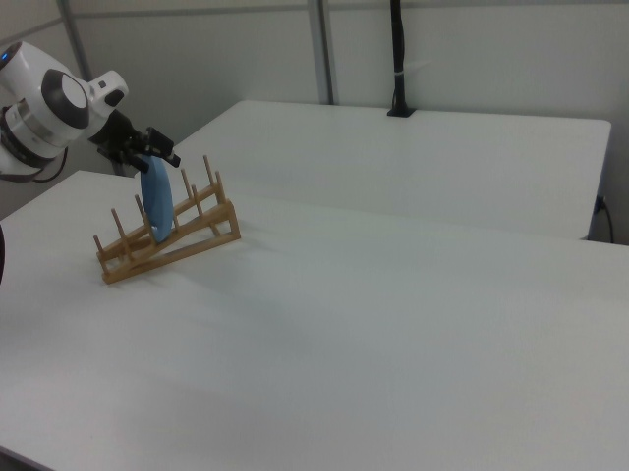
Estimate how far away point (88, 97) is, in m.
1.010
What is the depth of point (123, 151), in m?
1.127
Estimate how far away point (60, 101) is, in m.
0.896
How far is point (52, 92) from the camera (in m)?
0.894
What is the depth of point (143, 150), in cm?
112.0
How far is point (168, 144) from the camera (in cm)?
112.4
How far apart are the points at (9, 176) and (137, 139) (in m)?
0.242
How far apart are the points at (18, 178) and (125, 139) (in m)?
0.207
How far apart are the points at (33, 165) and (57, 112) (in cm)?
10.3
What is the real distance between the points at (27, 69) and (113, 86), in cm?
14.7
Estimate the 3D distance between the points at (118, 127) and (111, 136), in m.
0.022
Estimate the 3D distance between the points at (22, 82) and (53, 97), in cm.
6.1
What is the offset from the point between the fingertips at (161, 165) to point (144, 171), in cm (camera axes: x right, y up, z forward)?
-3.8, -1.0, 1.6
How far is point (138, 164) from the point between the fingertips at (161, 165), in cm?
4.8
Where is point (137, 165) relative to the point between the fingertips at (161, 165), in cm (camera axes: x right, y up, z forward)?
-4.9, 0.0, -0.1
